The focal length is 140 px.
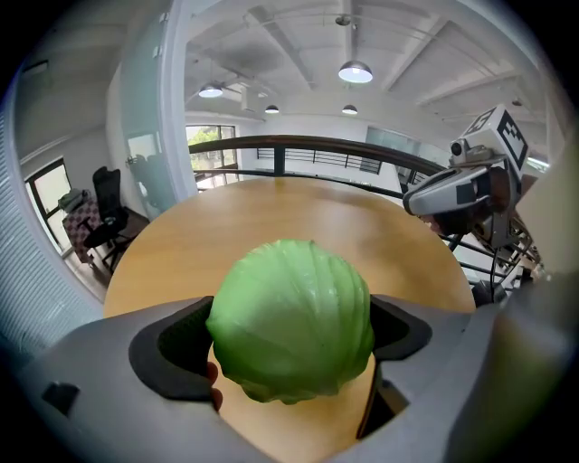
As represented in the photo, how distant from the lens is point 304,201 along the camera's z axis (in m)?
0.469

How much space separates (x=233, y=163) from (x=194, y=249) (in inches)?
257.14

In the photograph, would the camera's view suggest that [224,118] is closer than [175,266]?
No

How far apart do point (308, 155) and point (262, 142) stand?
19.109 ft

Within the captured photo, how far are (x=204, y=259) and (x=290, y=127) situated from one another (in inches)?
265.80

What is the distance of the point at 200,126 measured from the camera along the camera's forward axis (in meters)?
3.494

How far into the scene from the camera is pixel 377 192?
0.660 meters

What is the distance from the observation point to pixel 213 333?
77mm

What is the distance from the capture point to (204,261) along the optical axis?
23.8 cm

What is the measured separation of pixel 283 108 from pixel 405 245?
693.4cm

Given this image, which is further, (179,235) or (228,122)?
(228,122)

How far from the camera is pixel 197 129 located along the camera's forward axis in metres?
3.465

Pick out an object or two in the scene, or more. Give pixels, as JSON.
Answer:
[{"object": "cabbage", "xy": [292, 319]}]

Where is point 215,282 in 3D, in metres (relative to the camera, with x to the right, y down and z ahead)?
(-0.122, 0.088, 0.204)

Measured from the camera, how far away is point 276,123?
5177 mm

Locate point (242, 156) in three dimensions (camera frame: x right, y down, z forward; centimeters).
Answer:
(-207.1, -331.2, 555.6)

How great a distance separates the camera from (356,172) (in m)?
4.945

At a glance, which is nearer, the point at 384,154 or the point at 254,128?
the point at 384,154
